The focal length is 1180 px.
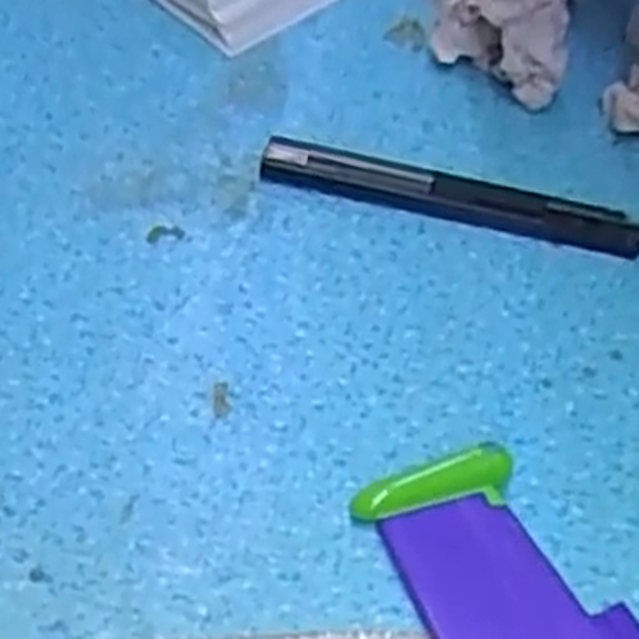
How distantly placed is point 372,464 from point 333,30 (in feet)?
0.617

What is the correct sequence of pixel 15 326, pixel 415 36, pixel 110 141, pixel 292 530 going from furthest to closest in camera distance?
pixel 415 36 → pixel 110 141 → pixel 15 326 → pixel 292 530

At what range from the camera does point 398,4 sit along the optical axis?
1.466ft

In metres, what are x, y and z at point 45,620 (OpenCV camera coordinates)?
(-0.066, 0.072, 0.281)

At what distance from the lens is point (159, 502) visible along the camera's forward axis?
1.006ft

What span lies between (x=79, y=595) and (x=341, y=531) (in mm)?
68

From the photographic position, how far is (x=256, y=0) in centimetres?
42.1

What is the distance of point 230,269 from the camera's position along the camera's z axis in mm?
360

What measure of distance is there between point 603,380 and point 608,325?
20mm

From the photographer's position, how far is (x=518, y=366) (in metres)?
0.348

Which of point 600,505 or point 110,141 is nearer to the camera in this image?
point 600,505

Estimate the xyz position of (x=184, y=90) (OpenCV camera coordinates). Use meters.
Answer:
(-0.047, -0.080, 0.412)

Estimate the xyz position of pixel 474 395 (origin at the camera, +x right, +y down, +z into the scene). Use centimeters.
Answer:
(4.4, 2.2, 34.1)

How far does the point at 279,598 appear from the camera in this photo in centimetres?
29.4

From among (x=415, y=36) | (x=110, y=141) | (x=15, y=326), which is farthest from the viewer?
(x=415, y=36)

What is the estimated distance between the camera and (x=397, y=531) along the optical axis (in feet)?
0.997

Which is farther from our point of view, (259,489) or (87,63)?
(87,63)

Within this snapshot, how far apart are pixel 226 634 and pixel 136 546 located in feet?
0.107

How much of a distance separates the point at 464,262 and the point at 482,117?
0.227ft

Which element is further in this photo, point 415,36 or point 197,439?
point 415,36

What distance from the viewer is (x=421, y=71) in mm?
429

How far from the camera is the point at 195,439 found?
1.050 feet

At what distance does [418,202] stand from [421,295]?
37 mm
